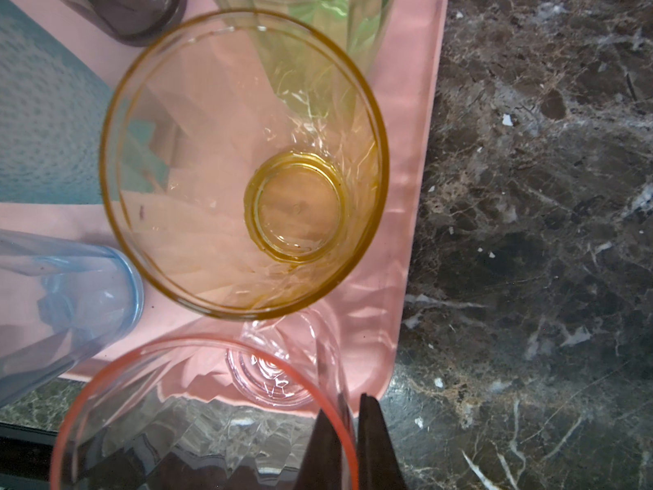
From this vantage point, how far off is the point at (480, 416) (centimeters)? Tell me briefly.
16.5 centimetres, roughly.
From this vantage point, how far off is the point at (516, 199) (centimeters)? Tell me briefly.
16.5 centimetres, roughly.
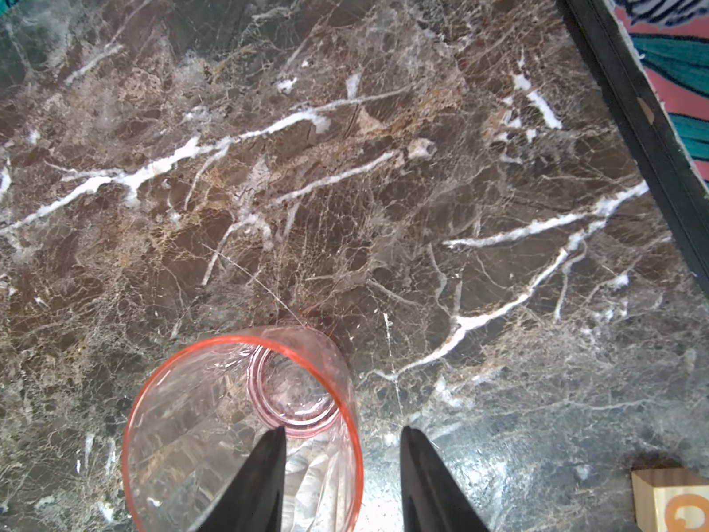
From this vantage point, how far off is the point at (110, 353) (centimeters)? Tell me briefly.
19.3 centimetres, roughly.
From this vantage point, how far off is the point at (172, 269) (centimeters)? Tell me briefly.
19.3 centimetres, roughly.
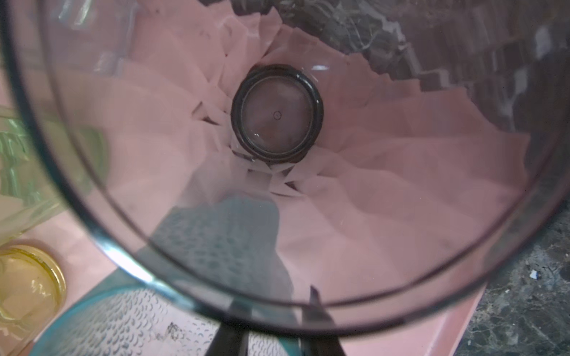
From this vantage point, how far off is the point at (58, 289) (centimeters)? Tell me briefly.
16.7 centimetres, roughly.
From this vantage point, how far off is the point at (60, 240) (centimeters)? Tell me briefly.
17.0 centimetres, roughly.
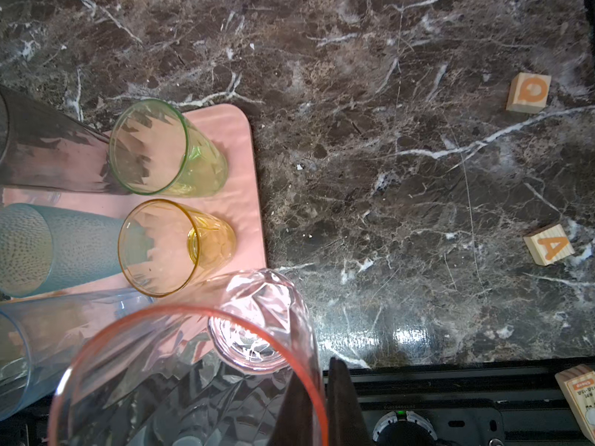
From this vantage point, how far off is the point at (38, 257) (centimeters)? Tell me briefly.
23.0 centimetres, roughly.
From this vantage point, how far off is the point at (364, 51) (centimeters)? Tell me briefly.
29.4 centimetres, roughly.
